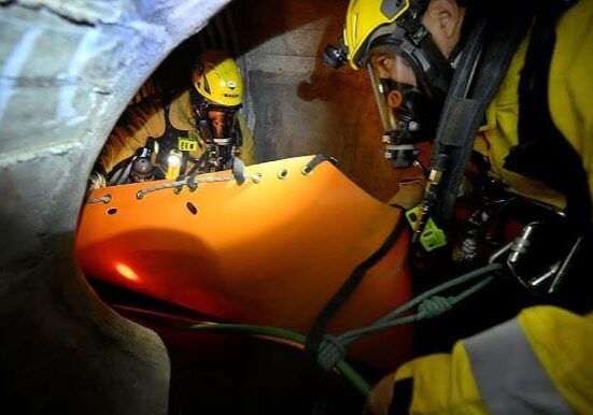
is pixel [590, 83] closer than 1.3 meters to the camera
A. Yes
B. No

A

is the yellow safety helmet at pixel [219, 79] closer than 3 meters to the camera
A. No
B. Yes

B

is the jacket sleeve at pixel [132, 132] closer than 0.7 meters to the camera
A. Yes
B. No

B

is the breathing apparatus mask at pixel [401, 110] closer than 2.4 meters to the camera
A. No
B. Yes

B

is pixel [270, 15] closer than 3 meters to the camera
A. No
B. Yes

B

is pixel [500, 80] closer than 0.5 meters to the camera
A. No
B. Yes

A

